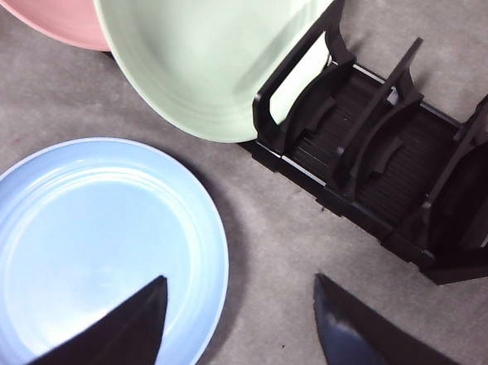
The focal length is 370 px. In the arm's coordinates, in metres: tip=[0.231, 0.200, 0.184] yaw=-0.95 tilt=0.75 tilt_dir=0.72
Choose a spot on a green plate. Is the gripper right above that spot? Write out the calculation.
Green plate: pixel (208, 58)
Where the gripper would land: (257, 318)
Error right in the image ≈ -0.033 m
Error up in the image ≈ 0.177 m
Image right, in the arm's axes = (cos(yaw), sin(yaw)) = (cos(-0.95), sin(-0.95)) = (0.582, -0.813)
Image up, in the arm's axes = (-sin(yaw), cos(yaw)) = (0.813, 0.582)
Move = error right × image right + error up × image up = -0.033 × (0.582, -0.813) + 0.177 × (0.813, 0.582) = (0.125, 0.130) m
New position = tip + move = (0.231, 0.200) + (0.125, 0.130) = (0.356, 0.330) m
Length of the move = √(0.125² + 0.130²) = 0.180 m
Lined up (within 0.02 m)? 0.180 ≥ 0.02, so no
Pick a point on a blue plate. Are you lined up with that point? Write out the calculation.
Blue plate: pixel (92, 249)
Where the gripper would land: (257, 318)
Error right in the image ≈ -0.124 m
Error up in the image ≈ 0.048 m
Image right, in the arm's axes = (cos(yaw), sin(yaw)) = (cos(-0.95), sin(-0.95)) = (0.582, -0.813)
Image up, in the arm's axes = (-sin(yaw), cos(yaw)) = (0.813, 0.582)
Move = error right × image right + error up × image up = -0.124 × (0.582, -0.813) + 0.048 × (0.813, 0.582) = (-0.033, 0.129) m
New position = tip + move = (0.231, 0.200) + (-0.033, 0.129) = (0.198, 0.329) m
Length of the move = √((-0.033)² + 0.129²) = 0.133 m
Lined up (within 0.02 m)? 0.133 ≥ 0.02, so no
